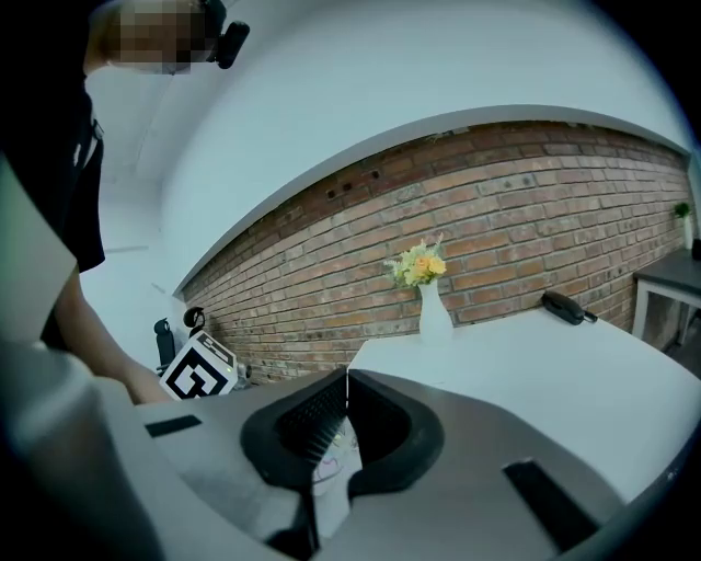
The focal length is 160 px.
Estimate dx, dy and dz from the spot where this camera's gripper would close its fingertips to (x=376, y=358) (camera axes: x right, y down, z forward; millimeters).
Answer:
(85, 190, 395)

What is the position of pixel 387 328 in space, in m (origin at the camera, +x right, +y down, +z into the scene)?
(0.137, 0.173, 0.620)

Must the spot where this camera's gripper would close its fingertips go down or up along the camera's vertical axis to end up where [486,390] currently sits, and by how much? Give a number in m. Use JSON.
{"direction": "down", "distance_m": 0.157}

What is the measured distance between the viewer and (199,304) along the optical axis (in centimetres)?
129.9

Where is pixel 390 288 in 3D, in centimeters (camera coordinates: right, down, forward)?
(14.1, 1.9, 59.3)

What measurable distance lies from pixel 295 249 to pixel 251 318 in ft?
1.891

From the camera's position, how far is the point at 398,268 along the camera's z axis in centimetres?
48.0

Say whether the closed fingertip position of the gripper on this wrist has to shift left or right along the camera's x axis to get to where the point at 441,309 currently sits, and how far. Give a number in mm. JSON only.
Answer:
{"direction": "right", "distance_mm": 265}

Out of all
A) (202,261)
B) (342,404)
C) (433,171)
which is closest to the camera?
(342,404)

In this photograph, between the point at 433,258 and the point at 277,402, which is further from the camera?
the point at 433,258

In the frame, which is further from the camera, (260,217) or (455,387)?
(260,217)

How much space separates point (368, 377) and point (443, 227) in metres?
0.549

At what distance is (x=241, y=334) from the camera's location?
1.031 metres

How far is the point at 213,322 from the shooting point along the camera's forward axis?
1.219 m

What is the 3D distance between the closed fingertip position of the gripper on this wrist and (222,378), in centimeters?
12.1

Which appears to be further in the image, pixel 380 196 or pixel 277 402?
pixel 380 196

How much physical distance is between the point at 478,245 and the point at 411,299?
291 mm

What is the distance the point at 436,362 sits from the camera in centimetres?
38.9

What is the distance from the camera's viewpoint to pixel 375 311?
629 millimetres

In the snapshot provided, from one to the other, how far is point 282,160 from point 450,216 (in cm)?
64.6

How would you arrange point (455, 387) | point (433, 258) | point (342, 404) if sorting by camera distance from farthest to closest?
1. point (433, 258)
2. point (455, 387)
3. point (342, 404)

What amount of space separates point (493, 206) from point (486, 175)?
0.108m

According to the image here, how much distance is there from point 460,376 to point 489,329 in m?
0.234

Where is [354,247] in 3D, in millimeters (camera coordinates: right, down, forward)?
(9, -139, 619)

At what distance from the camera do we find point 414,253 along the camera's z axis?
439 millimetres

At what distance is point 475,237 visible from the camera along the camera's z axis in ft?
1.489

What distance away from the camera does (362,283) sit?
631 millimetres
